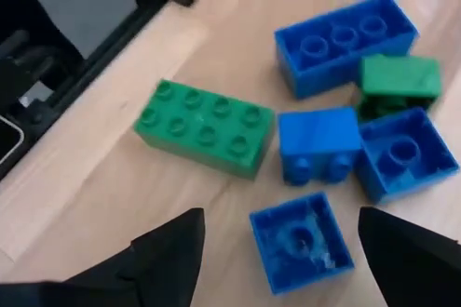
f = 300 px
(1) From the jaws, how far left or right is the bright green block @ (209, 126) in centimeters? A rough figure will do. Digits only. Count left as positive.
Solution: 3
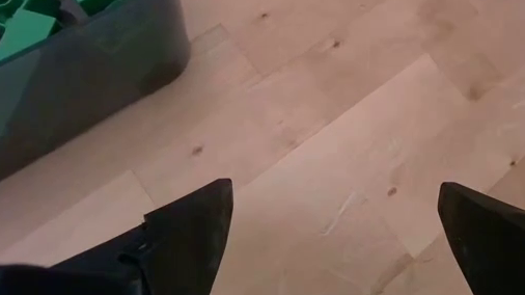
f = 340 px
(2) From the jaws, how far left or right is the bright green block @ (32, 26) in centimeters? A rough figure will do. Digits only. Count left as positive.
Solution: 15
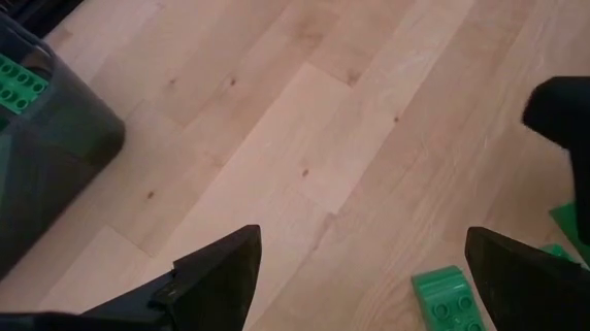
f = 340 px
(3) From the jaws, how far left or right is the eight-stud green block @ (24, 86) in centimeters? A rough figure will do. Digits only. Count left as positive.
Solution: 24
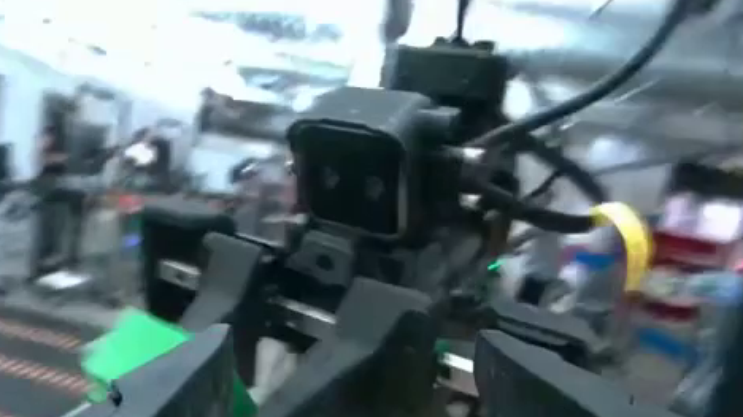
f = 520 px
(4) From the jaws, how far left or right is the green block @ (142, 338) in centimeters? A rough figure will do. Digits only. Use signs: + is left.
Solution: 5
